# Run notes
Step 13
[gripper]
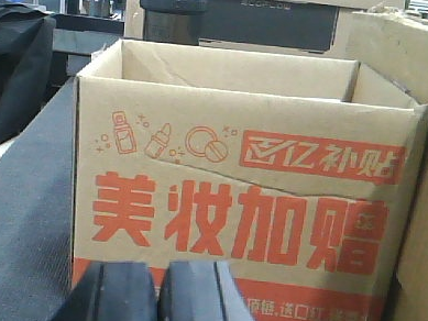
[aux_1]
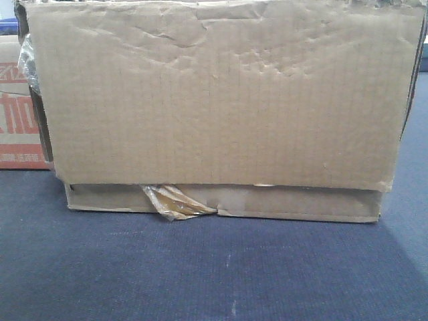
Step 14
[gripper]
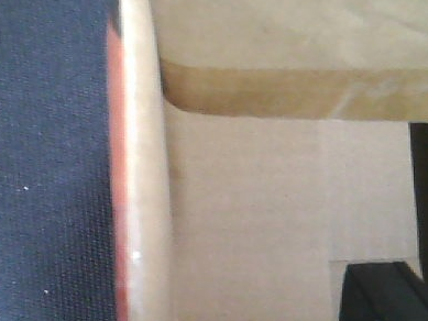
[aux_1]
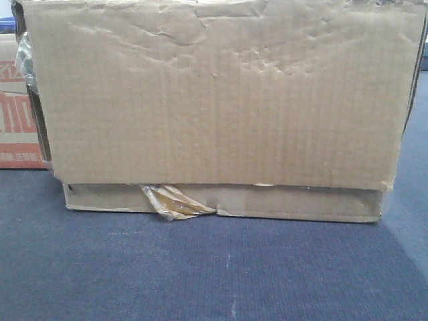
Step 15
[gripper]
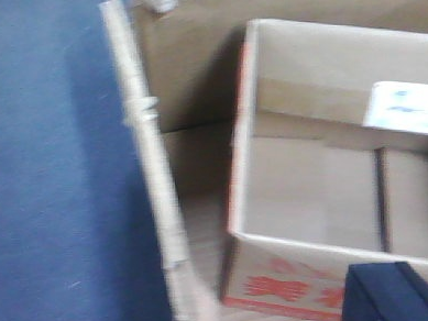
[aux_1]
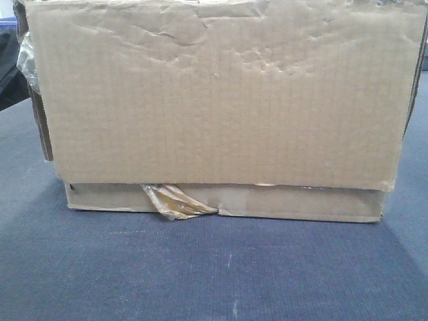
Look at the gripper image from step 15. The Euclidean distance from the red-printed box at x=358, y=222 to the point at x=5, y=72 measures 13 inches.
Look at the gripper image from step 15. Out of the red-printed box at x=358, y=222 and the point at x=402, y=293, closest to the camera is the point at x=402, y=293.
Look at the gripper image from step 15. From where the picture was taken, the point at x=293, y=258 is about 11 inches away.
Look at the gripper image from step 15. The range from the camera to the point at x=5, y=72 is 20 inches.
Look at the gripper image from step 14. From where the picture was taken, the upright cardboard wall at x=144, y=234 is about 3 inches away.
